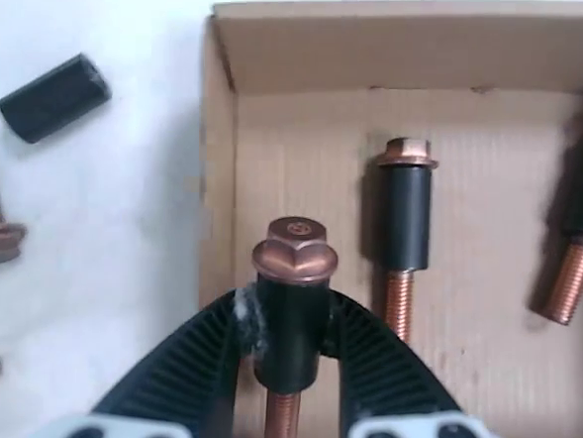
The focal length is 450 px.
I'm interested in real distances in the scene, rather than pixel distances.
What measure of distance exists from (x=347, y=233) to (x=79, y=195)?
0.340 feet

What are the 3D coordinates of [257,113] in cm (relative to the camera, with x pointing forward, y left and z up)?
(17.3, 1.3, 4.1)

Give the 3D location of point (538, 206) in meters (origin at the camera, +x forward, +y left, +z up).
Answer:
(0.166, -0.093, 0.005)

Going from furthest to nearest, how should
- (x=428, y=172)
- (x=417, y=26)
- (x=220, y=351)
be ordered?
(x=428, y=172)
(x=417, y=26)
(x=220, y=351)

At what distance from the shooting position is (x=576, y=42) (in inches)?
5.21

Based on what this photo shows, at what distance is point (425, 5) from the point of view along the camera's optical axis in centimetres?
11.8

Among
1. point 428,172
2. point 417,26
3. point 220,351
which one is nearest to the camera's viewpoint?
point 220,351

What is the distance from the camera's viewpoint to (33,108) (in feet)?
0.530

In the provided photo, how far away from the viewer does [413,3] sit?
0.119 metres

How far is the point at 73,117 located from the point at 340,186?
3.94 inches

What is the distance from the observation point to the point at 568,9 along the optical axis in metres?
0.118

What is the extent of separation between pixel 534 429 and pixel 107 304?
0.163 metres

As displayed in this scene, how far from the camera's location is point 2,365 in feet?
0.545

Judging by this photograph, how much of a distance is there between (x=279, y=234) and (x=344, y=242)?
2.67 inches

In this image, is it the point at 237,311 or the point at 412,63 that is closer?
the point at 237,311

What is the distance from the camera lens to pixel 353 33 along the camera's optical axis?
5.05 inches

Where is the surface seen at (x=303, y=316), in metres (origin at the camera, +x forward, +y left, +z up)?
(0.109, -0.003, -0.024)

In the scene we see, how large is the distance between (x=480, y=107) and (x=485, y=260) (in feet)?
0.189

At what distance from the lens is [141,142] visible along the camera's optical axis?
0.176 m

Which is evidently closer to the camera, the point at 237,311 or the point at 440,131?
the point at 237,311

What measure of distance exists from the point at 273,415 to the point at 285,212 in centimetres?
7.3

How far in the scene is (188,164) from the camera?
0.175 meters

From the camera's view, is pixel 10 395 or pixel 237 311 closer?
pixel 237 311
